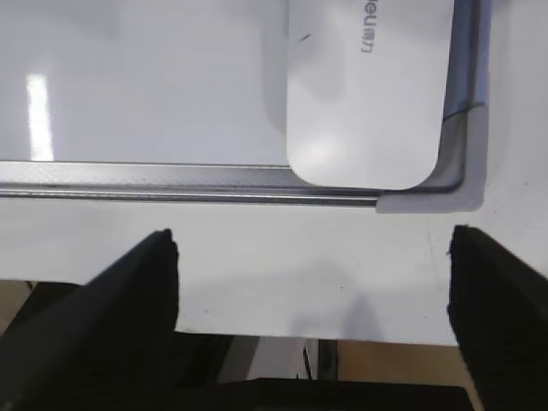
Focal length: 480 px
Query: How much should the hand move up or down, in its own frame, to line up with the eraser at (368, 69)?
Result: Up: 2.8 centimetres
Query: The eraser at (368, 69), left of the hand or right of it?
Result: Right
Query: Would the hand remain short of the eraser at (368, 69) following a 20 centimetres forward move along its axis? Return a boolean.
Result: False
